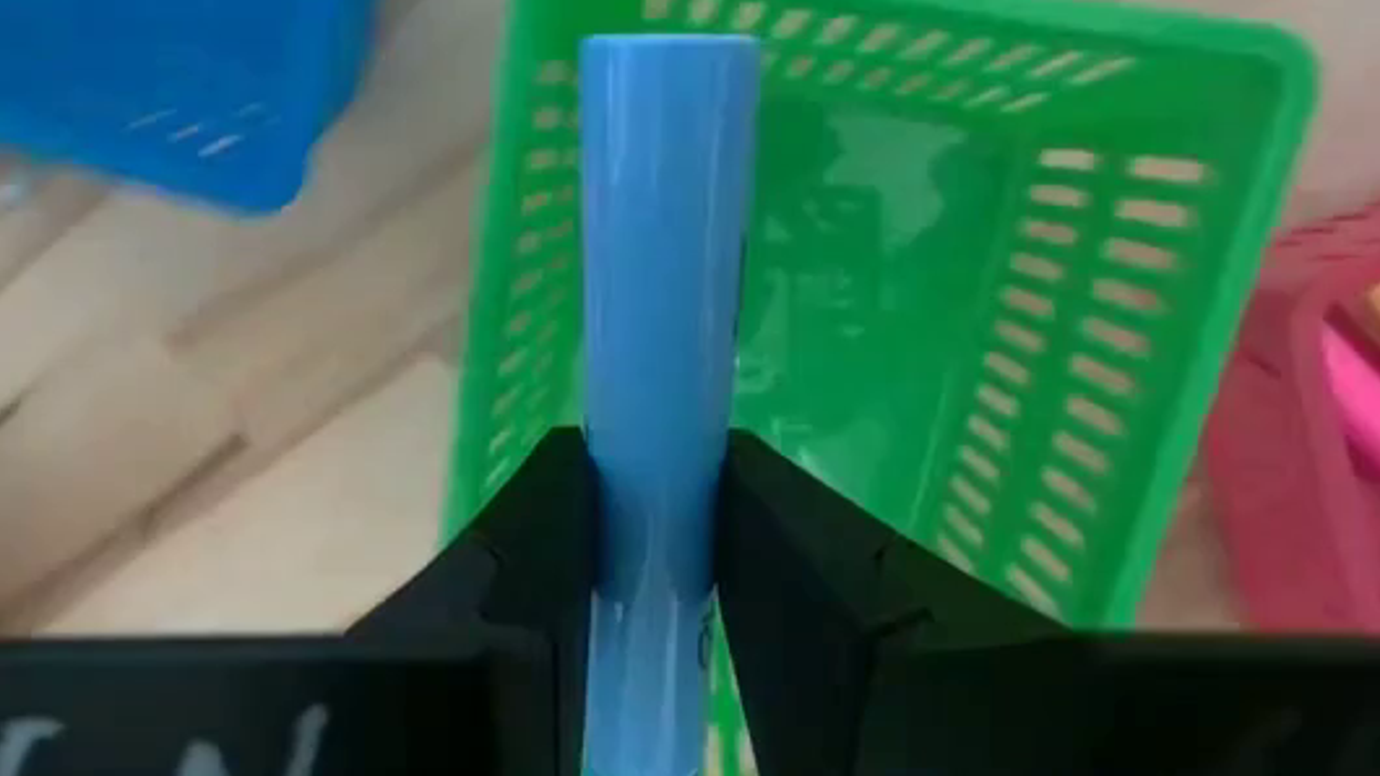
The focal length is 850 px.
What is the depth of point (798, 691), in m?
0.073
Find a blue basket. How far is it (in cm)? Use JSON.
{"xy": [118, 24], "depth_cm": 17.6}
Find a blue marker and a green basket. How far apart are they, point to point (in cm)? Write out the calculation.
Blue marker: pixel (667, 84), depth ≈ 7.8 cm
Green basket: pixel (1027, 147), depth ≈ 16.8 cm
Difference in the image plane ≈ 8.3 cm
Depth difference = 16.8 − 7.8 = 9.0 cm
Total distance = √(difference in the image plane² + depth difference²) = √(8.3² + 9.0²) = 12.2 cm
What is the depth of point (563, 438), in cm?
10.1
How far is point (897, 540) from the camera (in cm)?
7.4
